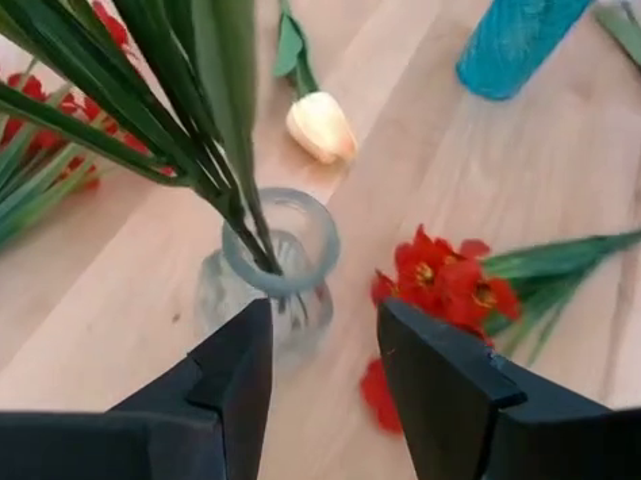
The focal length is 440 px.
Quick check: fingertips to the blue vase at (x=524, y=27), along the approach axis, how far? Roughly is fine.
Roughly 22 cm.
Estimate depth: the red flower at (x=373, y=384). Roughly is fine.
Roughly 22 cm.
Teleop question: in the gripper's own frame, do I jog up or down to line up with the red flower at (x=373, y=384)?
Down.
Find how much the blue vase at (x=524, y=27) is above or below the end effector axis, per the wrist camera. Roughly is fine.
9 cm up.
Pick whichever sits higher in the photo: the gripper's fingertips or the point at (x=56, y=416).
The gripper's fingertips.
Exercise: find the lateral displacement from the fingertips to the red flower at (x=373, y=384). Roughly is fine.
4 cm right.
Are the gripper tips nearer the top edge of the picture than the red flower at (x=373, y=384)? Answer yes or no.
Yes.
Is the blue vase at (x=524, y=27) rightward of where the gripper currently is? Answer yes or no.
Yes.
